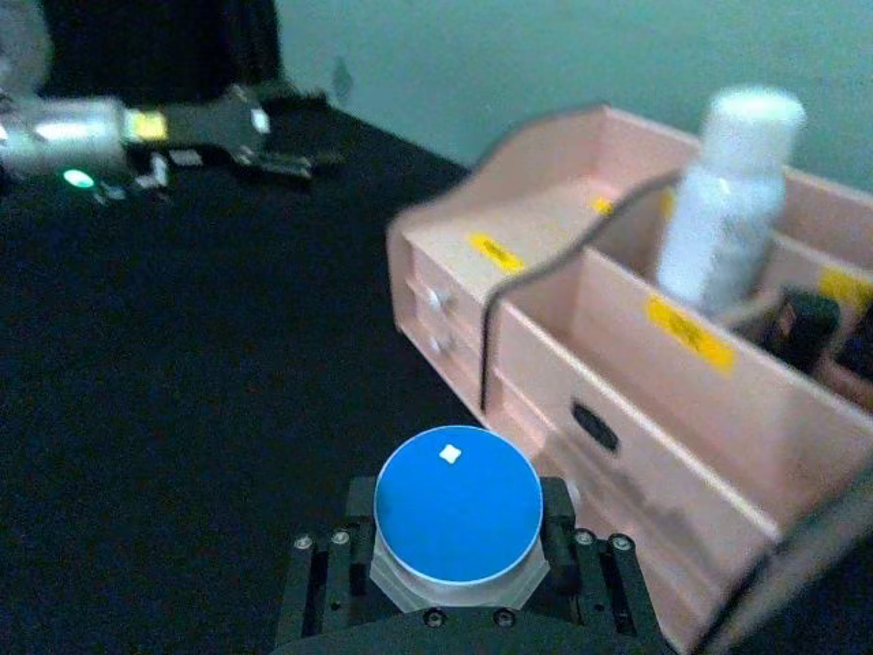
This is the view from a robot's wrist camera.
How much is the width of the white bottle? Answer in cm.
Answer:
4.3 centimetres.
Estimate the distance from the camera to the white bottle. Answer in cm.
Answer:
22.7 centimetres.
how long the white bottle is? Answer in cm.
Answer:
9.8 centimetres.
